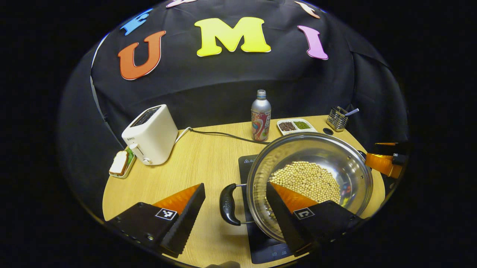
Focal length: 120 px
Held up as a printed transparency and seen from its printed side, which side of the white toaster would the drink bottle at (x=261, y=116) be on, left or right? Answer: right
Which side of the drink bottle at (x=261, y=116), right or left from the camera's view, is nearer to the white toaster for a hand to reach in? Answer: left
